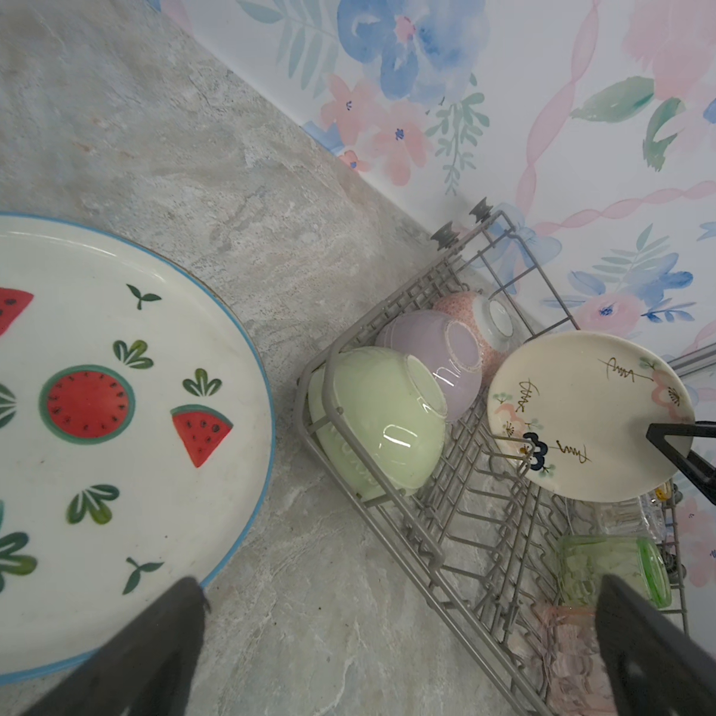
**Question:** how far left-right is the cream floral plate at (590, 415) relative to the hand
**Answer:** Estimate: 21.2 cm to the right.

**Question:** left or right to line up w/ the fruit-print plate at (53, 403)?
**Answer:** For the fruit-print plate at (53, 403), it's left.

**Question:** How much farther forward along the gripper's pointing direction is the fruit-print plate at (53, 403) than the fingertips?
**Answer:** 10.6 cm or so.

**Question:** how far till the fingertips are even with the cream floral plate at (590, 415)
**Answer:** 30.3 cm in the pointing direction.

